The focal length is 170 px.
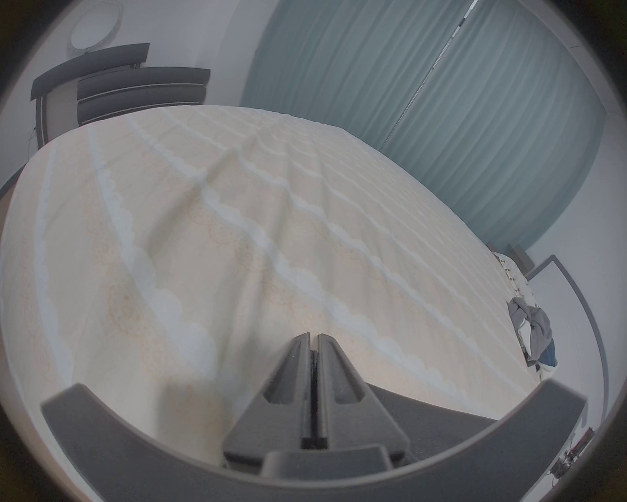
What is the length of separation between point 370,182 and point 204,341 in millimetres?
382

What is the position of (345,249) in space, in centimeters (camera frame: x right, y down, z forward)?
(3.1, -0.1, 16.0)

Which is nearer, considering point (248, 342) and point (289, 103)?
point (248, 342)

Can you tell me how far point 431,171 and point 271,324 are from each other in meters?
1.569

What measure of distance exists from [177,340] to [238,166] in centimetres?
18.1

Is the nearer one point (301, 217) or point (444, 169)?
point (301, 217)

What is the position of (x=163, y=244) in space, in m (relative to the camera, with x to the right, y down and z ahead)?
(-0.095, -0.005, 0.087)

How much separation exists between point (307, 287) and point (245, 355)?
0.194ft

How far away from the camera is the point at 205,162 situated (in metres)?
0.155

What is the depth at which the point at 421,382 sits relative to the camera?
0.099m

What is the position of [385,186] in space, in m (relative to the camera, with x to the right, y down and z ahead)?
(0.181, -0.161, 0.386)

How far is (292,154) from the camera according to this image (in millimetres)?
264

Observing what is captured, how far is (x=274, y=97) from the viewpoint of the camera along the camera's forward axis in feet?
4.294

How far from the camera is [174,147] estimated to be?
6.12 inches

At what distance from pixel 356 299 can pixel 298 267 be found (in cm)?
5.2

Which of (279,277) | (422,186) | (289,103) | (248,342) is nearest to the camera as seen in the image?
(248,342)

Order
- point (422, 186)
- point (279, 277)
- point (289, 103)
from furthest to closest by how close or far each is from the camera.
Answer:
point (289, 103) > point (422, 186) > point (279, 277)

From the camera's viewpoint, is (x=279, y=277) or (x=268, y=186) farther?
(x=268, y=186)

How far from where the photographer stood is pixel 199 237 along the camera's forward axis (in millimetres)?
103

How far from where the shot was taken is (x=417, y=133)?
1.011 meters

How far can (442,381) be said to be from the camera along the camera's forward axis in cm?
10.5

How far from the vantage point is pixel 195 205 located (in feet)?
0.381

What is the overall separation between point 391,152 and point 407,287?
143.3 cm
